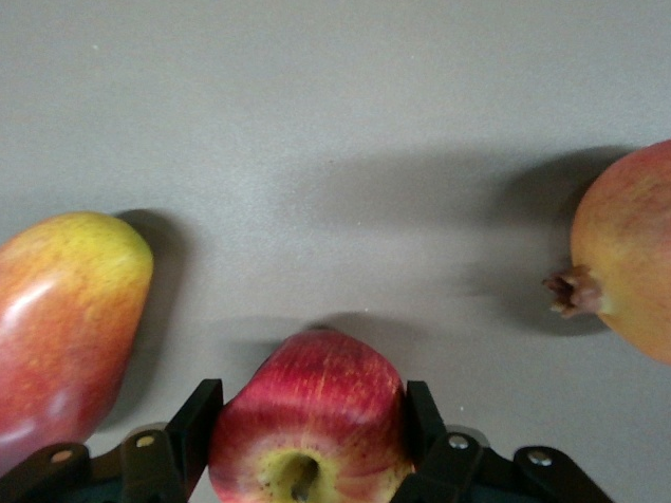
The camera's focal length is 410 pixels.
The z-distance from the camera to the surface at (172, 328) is 19.0 centimetres.
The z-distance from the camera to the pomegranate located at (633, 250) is 11.3 centimetres.
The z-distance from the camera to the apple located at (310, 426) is 12.1 centimetres.
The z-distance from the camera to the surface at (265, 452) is 12.3 centimetres.
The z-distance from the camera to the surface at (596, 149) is 15.6 centimetres.
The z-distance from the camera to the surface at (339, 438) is 12.1 centimetres.
